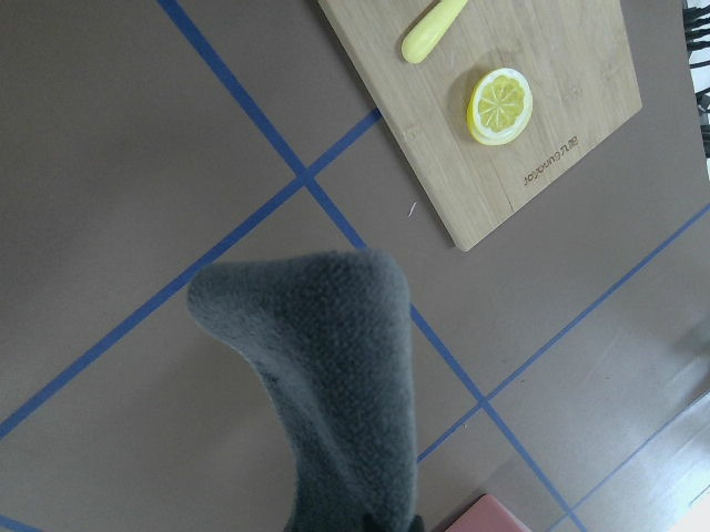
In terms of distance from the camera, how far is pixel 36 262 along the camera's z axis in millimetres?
367

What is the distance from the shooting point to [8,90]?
319 mm

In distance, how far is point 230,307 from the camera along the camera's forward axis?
0.477ft

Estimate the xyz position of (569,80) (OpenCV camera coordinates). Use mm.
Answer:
(196, -173, 472)

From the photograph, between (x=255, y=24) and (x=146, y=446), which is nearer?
(x=255, y=24)

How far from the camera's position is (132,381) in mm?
438

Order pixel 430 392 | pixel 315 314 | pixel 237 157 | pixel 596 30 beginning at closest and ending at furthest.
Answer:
1. pixel 315 314
2. pixel 237 157
3. pixel 596 30
4. pixel 430 392

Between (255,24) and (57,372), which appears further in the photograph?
(57,372)

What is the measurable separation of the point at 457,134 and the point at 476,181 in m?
0.052

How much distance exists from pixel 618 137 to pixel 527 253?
15.3 centimetres

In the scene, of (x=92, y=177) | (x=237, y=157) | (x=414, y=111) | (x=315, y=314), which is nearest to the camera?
(x=315, y=314)

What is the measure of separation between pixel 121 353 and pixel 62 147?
0.170m

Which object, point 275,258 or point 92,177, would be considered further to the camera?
point 275,258

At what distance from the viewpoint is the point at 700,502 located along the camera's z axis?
3.685 ft

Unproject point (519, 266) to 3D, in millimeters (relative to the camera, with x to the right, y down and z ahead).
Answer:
(182, -3, 571)

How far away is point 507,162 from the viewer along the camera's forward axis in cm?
48.3

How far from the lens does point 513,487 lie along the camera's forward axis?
768mm

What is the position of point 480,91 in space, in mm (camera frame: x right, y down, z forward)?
(101, -143, 416)

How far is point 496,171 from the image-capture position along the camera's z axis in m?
0.482

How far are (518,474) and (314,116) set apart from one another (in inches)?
24.30

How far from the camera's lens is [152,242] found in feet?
1.296

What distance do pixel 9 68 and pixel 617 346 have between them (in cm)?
74.2

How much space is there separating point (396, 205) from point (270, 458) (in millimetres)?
295
